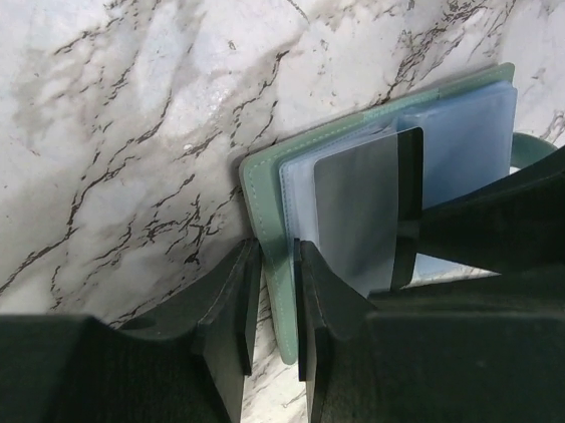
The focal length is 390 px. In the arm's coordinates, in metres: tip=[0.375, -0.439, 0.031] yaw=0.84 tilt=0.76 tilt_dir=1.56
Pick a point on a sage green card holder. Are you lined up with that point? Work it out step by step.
Sage green card holder: pixel (261, 168)
Going straight down, the gripper lands at: (269, 243)
Gap right in the image ≈ -0.003 m
Gap up in the image ≈ 0.031 m
Image right, in the arm's axes = (cos(yaw), sin(yaw)) = (cos(0.84), sin(0.84)) = (0.667, 0.745)
Image up, in the arm's axes = (-sin(yaw), cos(yaw)) = (-0.745, 0.667)
Move = gap right × image right + gap up × image up = -0.003 × (0.667, 0.745) + 0.031 × (-0.745, 0.667) = (-0.025, 0.018) m
Goal = tip + move = (0.375, -0.439) + (-0.025, 0.018) = (0.350, -0.421) m
Distance to move = √((-0.025)² + 0.018²) = 0.031 m
Lined up (within 0.02 m)? 0.031 ≥ 0.02, so no
